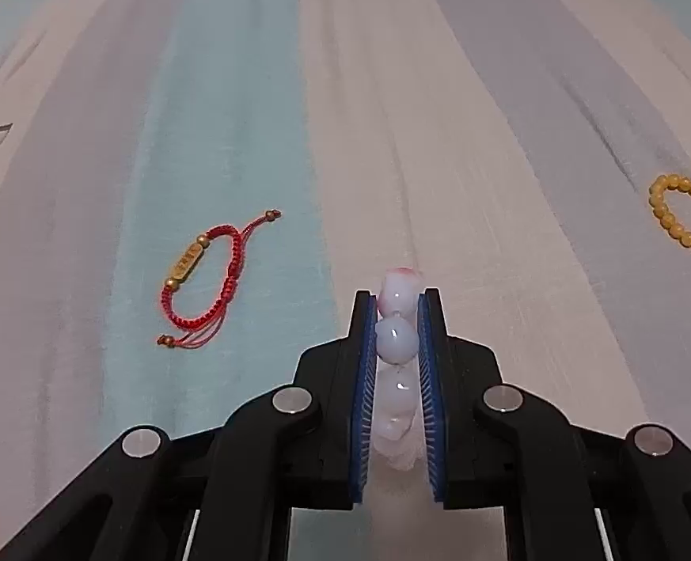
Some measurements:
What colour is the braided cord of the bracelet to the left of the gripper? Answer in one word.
Red
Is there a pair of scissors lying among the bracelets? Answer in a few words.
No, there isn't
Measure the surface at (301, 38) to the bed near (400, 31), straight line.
They're about 97 mm apart.
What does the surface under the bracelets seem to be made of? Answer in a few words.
Fabric
